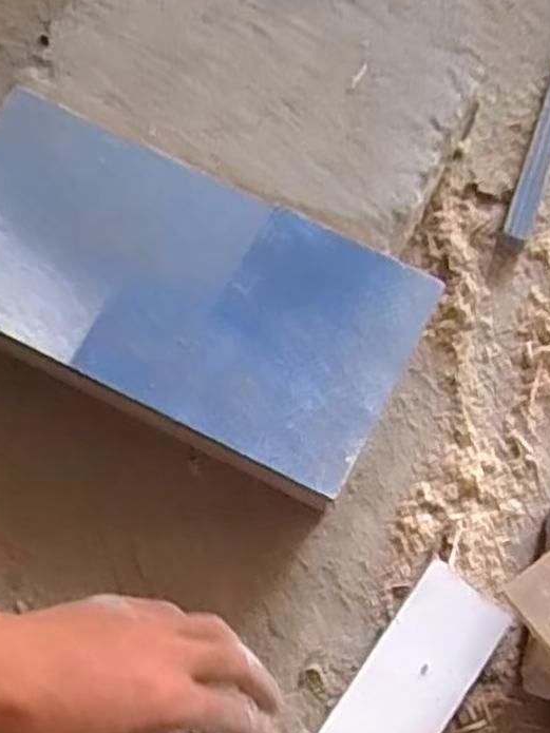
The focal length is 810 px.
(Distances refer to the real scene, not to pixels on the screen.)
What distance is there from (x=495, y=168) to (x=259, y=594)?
12.88 inches

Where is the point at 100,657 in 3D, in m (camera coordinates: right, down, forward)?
(-0.077, 0.129, 0.348)

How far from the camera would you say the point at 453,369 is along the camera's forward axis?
517mm

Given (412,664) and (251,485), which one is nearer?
(412,664)

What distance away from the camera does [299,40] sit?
1.683 ft

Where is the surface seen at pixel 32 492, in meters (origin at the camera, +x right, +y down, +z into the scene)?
(-0.150, 0.078, 0.499)

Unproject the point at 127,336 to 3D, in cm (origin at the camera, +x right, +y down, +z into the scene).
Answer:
(-8.0, -1.5, 44.6)

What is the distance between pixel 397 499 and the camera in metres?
0.491

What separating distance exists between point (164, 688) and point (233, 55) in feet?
1.197

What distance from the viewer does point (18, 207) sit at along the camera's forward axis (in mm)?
475

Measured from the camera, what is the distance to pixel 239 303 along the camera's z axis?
0.451 meters

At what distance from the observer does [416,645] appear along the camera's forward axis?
446 millimetres

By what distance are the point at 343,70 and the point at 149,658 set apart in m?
0.357

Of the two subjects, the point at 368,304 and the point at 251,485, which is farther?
the point at 251,485

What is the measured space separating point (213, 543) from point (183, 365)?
0.118 m

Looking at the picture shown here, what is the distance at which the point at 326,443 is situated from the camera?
0.426m

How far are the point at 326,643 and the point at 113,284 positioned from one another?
0.791 ft

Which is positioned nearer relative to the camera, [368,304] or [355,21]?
[368,304]

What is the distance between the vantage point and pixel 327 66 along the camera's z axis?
507mm

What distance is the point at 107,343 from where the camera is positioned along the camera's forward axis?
1.468ft

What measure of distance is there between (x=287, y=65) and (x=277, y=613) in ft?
1.076
